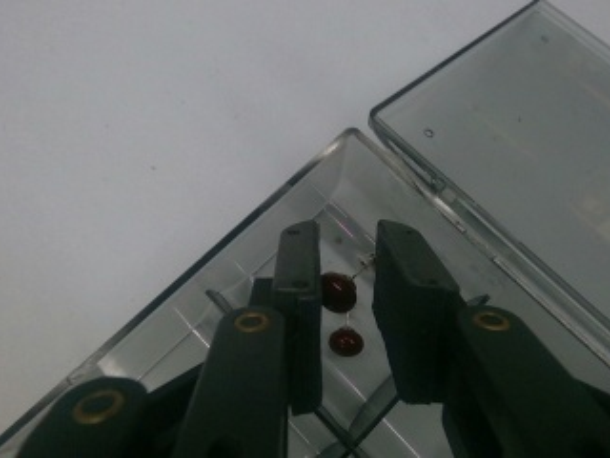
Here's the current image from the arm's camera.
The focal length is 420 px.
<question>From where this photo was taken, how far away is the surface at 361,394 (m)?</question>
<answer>Depth: 0.134 meters.</answer>
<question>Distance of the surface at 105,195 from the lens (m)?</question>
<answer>Close to 0.153 meters.</answer>
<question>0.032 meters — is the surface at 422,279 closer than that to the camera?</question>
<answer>no</answer>
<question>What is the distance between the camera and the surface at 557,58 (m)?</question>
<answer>Close to 0.167 meters.</answer>
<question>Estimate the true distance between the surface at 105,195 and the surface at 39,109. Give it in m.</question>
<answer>Approximately 0.049 meters.</answer>
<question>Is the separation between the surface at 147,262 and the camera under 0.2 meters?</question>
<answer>yes</answer>
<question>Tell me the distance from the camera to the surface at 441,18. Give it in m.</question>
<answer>I'd say 0.174 meters.</answer>
